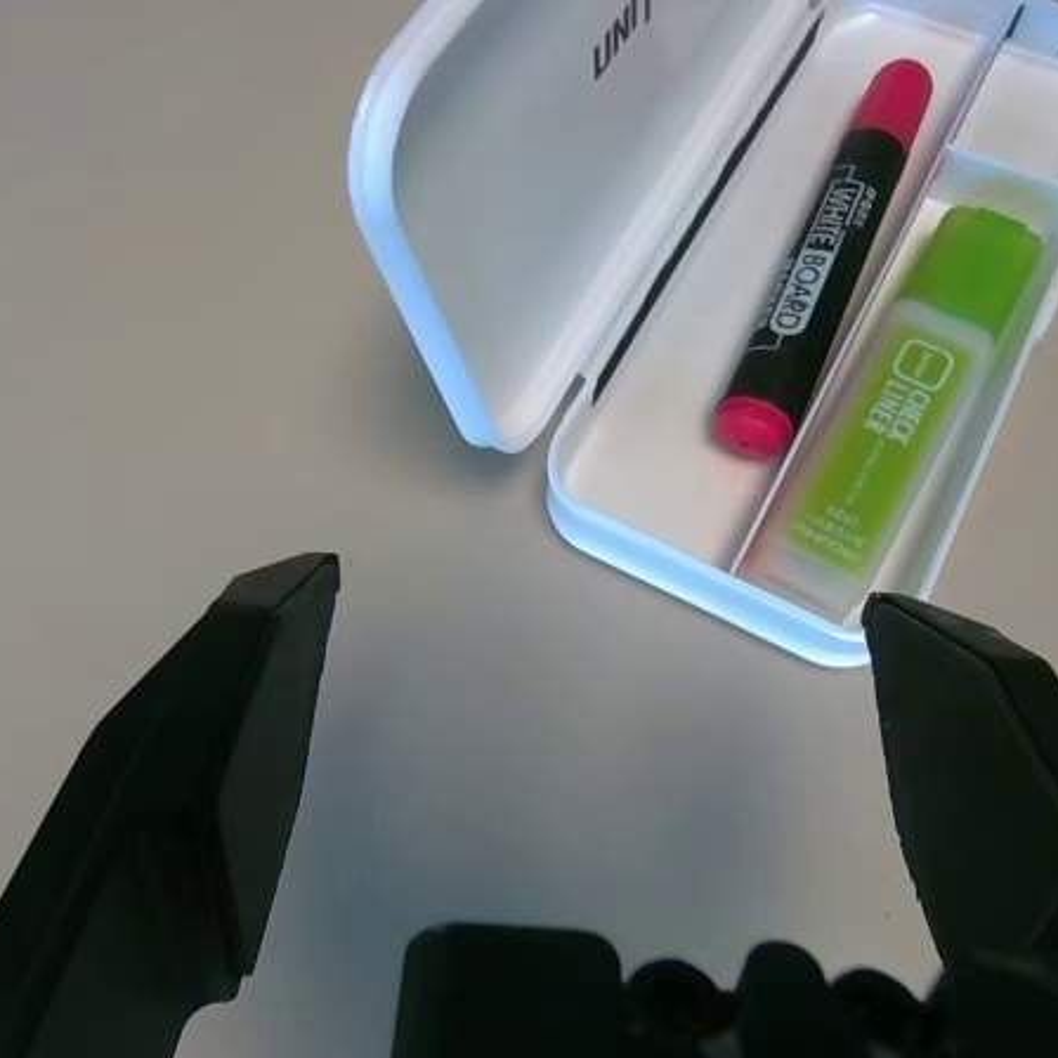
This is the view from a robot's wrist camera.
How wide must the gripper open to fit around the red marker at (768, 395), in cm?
1.7 centimeters
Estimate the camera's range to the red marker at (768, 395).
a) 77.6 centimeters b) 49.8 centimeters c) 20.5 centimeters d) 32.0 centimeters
c)
